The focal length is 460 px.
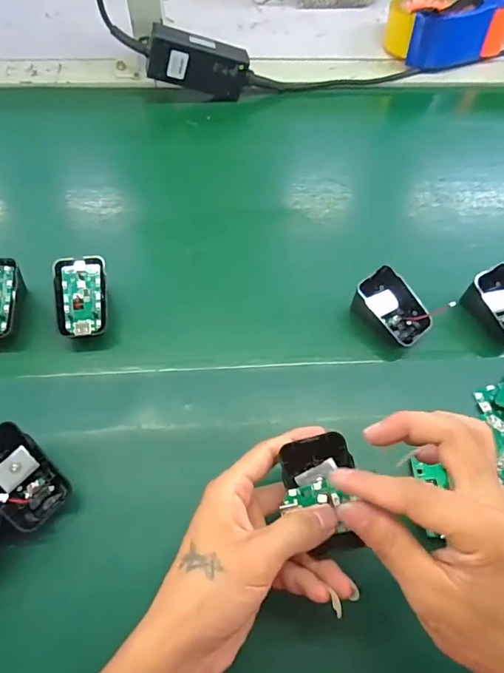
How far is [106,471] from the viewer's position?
1.125 ft

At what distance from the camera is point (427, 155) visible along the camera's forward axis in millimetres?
713

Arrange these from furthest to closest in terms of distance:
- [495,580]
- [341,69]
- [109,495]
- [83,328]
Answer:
[341,69], [83,328], [109,495], [495,580]

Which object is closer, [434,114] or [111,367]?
[111,367]

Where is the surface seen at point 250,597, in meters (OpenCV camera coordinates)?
(-0.001, 0.136, 0.243)

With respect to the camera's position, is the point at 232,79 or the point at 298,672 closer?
the point at 298,672

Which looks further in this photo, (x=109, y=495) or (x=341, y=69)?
(x=341, y=69)

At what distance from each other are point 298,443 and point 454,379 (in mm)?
183

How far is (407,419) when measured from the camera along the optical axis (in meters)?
0.259

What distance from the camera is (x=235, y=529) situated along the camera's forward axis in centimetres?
26.7

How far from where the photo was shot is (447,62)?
63.2cm

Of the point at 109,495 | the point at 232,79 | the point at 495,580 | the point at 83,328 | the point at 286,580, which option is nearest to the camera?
the point at 495,580

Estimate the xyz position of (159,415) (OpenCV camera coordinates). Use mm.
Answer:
(-74, 63, 369)

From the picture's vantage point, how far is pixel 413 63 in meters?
0.622

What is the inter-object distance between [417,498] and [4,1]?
87.5 centimetres

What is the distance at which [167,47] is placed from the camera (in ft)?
1.713

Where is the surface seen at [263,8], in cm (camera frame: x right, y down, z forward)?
(1.7, -49.6, 70.3)

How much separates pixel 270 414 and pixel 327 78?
1.565ft

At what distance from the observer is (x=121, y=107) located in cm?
61.7

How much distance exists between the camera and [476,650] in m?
0.225

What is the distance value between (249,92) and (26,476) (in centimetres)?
51.3

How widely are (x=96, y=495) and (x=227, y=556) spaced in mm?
137

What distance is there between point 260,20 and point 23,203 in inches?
17.68
